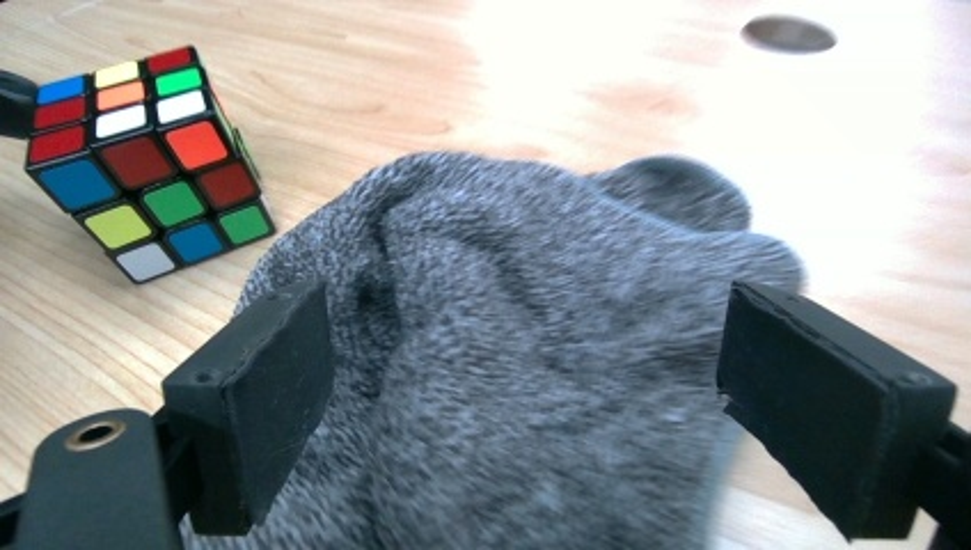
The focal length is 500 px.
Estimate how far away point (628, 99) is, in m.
0.250
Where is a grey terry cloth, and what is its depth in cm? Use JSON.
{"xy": [527, 278], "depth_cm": 15.5}
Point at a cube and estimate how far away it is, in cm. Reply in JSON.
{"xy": [140, 163], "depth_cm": 16.0}
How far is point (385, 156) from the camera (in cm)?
23.2
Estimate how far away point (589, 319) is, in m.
0.139
